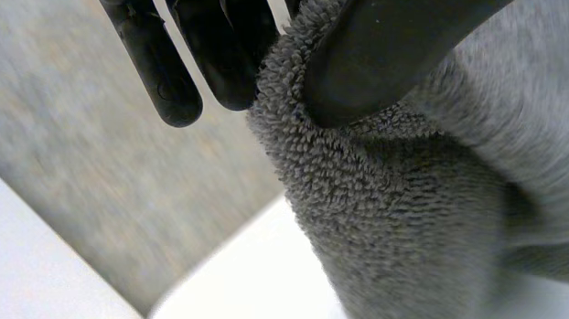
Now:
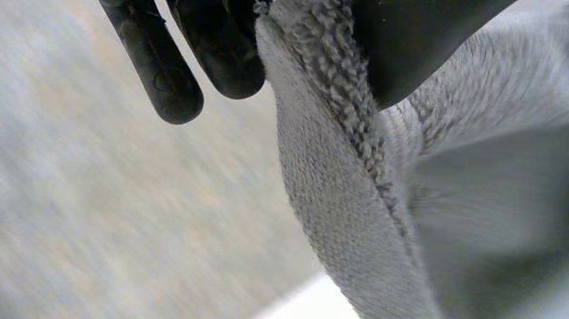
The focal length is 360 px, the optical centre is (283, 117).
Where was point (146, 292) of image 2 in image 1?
[173, 194]
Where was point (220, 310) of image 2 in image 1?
[236, 199]
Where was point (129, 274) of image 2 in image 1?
[156, 183]
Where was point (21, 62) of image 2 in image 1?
[18, 22]
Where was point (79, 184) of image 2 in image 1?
[97, 118]
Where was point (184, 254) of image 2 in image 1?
[197, 161]
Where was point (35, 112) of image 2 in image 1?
[44, 64]
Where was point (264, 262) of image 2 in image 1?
[264, 157]
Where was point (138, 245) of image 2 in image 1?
[158, 159]
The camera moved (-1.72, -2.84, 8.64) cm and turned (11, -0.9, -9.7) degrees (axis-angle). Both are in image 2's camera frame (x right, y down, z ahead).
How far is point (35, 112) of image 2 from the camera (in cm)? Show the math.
In image 1: (44, 64)
Lens distortion: small
Without the rotation = (44, 64) rotated by (-11, 0.9, 9.7) degrees = (63, 96)
Parallax in x = 63 − 35 = 28 px
Pixels from centre = 63 − 283 = -220 px
Depth = (focal length × move right − pixels from centre × move ahead) / parallax = (360 × (-1.72) − (-220) × 8.64) / 28 = (-619.2 − (-1900.8)) / 28 = 1281.6 / 28 = 45.8 cm
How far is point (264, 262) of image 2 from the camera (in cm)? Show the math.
In image 1: (264, 157)
Lens distortion: small
Without the rotation = (264, 157) rotated by (-11, 0.9, 9.7) degrees = (256, 225)
Parallax in y = 225 − 262 = -37 px
Pixels from centre = 225 − 117 = 108 px
Depth = (focal length × move down − pixels from centre × move ahead) / parallax = (360 × (-2.84) − 108 × 8.64) / (-37) = (-1022.4 − 933.12) / (-37) = -1955.52 / (-37) = 52.9 cm
